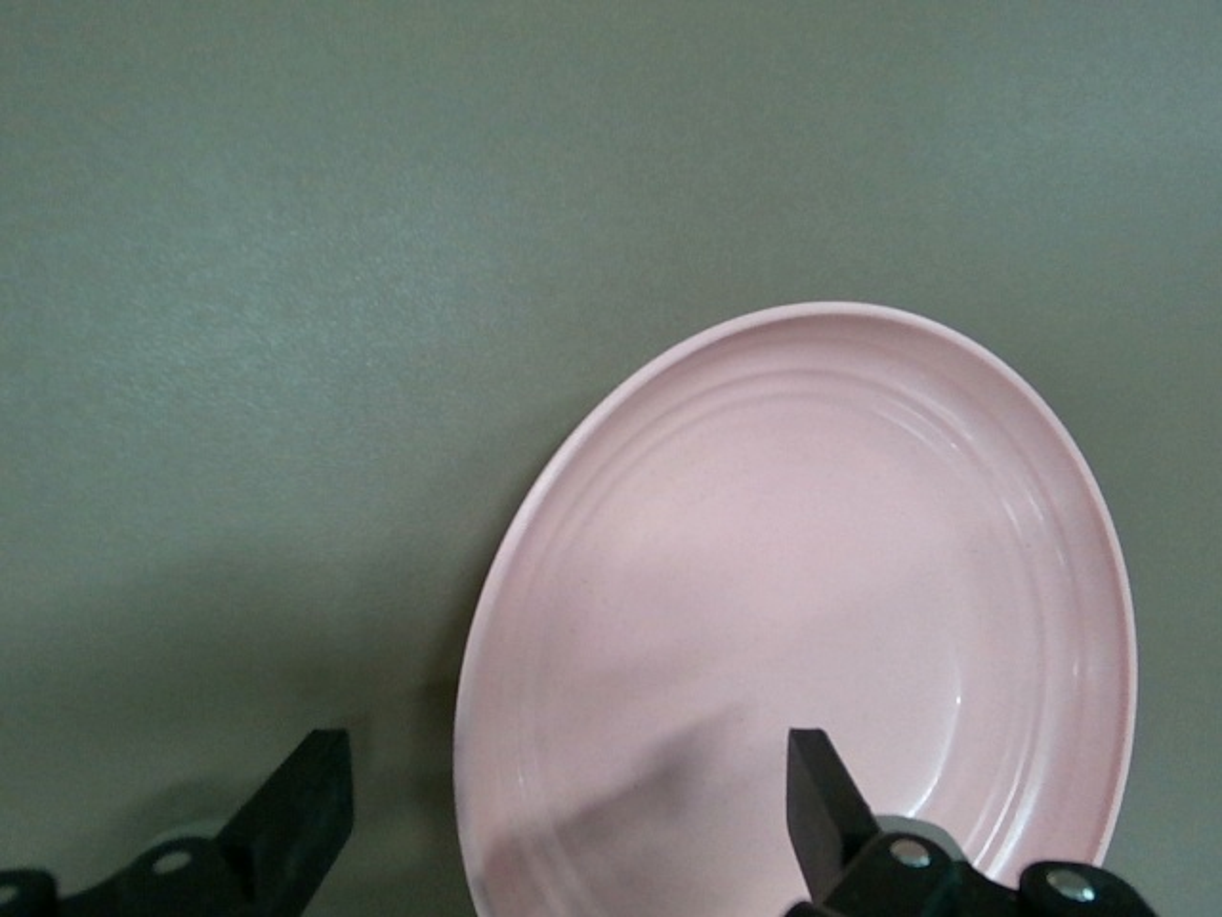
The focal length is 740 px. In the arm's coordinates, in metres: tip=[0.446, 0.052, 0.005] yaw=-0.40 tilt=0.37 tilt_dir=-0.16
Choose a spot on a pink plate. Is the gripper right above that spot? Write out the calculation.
Pink plate: at (825, 520)
Spot straight below the gripper: (557, 730)
Gap right in the image: about 0.079 m
Gap up in the image: about 0.046 m
Image right, in the arm's axes = (cos(yaw), sin(yaw)) = (cos(-0.40), sin(-0.40)) = (0.921, -0.389)
Image up, in the arm's axes = (-sin(yaw), cos(yaw)) = (0.389, 0.921)
Move = gap right * image right + gap up * image up = 0.079 * (0.921, -0.389) + 0.046 * (0.389, 0.921) = (0.091, 0.012) m
New position = tip + move = (0.446, 0.052) + (0.091, 0.012) = (0.537, 0.064) m
Length of the move = sqrt(0.091^2 + 0.012^2) = 0.092 m
Lined up (within 0.02 m)? 0.092 >= 0.02, so no
